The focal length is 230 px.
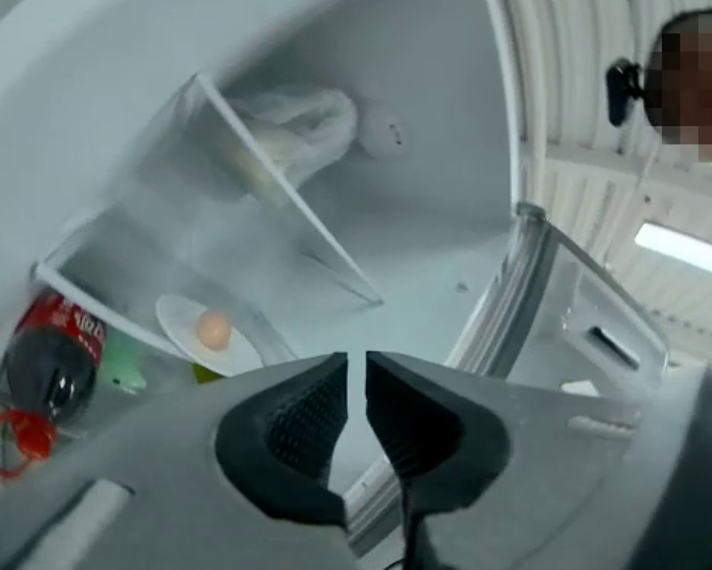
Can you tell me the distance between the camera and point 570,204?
1.471m

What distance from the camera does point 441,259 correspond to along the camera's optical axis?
405 mm

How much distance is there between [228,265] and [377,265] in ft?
1.077

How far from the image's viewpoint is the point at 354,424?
0.345m

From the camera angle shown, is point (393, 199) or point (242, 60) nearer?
point (242, 60)

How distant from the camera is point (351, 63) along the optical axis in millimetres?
230

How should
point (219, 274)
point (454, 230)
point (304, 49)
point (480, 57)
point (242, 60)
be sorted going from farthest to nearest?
point (219, 274) → point (454, 230) → point (304, 49) → point (242, 60) → point (480, 57)

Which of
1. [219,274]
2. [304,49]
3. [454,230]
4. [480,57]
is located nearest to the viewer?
[480,57]

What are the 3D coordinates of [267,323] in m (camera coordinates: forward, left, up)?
(0.535, 0.209, -0.094)

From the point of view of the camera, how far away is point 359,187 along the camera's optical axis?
53.0 cm

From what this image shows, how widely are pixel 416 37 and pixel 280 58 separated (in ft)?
0.778

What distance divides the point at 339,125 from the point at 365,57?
104 millimetres

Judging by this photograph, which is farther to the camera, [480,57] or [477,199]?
[477,199]

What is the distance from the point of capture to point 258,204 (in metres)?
0.462

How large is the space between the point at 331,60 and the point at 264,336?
552 millimetres

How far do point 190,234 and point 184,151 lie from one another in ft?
0.535

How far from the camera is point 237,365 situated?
0.272 m

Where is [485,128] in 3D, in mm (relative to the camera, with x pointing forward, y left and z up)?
(224, -166, 194)

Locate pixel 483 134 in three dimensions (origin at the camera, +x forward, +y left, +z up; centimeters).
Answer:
(23.2, -16.8, 19.0)

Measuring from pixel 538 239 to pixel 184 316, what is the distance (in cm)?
53.9

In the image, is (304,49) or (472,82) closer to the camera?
(472,82)

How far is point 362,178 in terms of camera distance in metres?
0.488

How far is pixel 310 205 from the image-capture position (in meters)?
0.541
